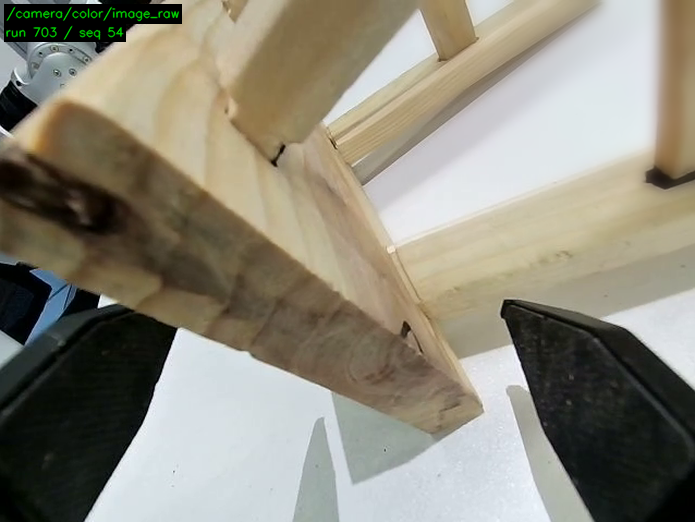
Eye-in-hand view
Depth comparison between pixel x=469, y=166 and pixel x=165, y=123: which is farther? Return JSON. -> {"result": "pixel x=469, y=166"}
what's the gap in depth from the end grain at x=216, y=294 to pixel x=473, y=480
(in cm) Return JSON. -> {"result_cm": 4.7}
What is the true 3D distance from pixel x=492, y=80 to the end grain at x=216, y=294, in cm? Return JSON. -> {"result_cm": 25.5}
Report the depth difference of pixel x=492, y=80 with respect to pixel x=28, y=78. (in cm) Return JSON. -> {"result_cm": -9.2}
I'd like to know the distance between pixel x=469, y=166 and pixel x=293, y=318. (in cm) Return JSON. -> {"result_cm": 17.3}
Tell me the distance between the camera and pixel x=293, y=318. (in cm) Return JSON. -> {"result_cm": 6.3}
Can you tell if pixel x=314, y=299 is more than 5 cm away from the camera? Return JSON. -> {"result": true}
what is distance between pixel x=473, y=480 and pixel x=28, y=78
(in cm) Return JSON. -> {"result_cm": 49.3}
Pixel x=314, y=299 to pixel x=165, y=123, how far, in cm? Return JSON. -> {"result_cm": 3.6}
